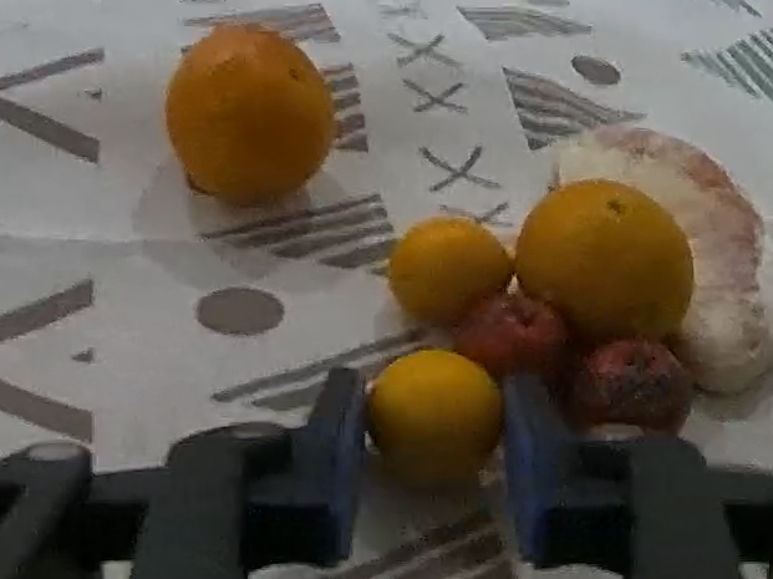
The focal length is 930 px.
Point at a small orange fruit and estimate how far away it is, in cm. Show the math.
Pixel: (250, 123)
Edge pixels: (192, 48), (301, 184)
Size in the image = sqrt((301 - 192)**2 + (184 - 48)**2) = 174 px
True size ~ 4.0 cm
Depth = focal length * true size / size in the image = 930 * 4.0 / 174 = 21.4 cm
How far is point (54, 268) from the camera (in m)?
0.187
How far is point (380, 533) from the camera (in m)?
0.154
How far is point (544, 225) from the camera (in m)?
0.191
